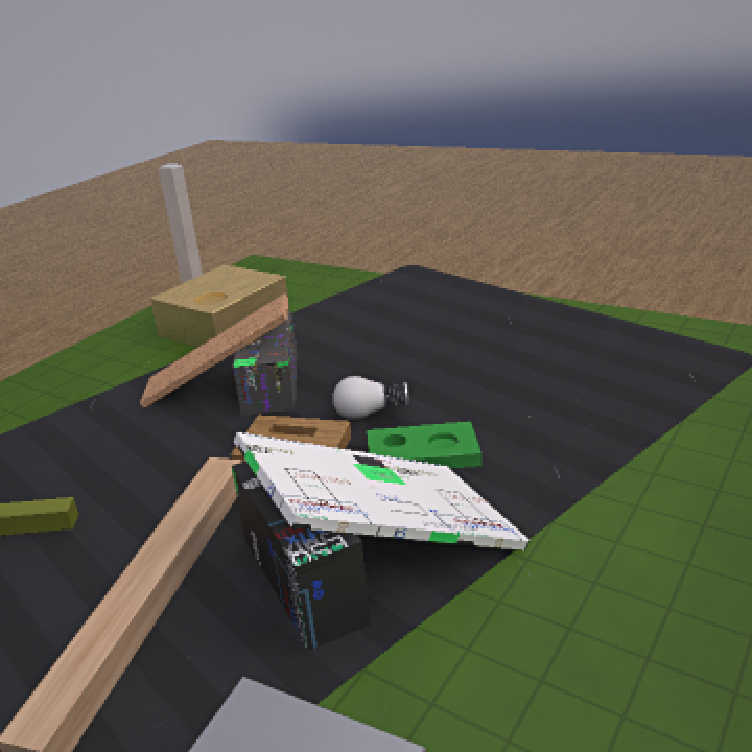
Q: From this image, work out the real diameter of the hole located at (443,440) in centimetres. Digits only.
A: 2
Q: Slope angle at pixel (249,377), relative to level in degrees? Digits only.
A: 89
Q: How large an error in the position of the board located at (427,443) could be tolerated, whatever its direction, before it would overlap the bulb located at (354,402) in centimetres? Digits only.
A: 2
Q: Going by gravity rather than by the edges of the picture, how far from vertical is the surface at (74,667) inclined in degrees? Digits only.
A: 90
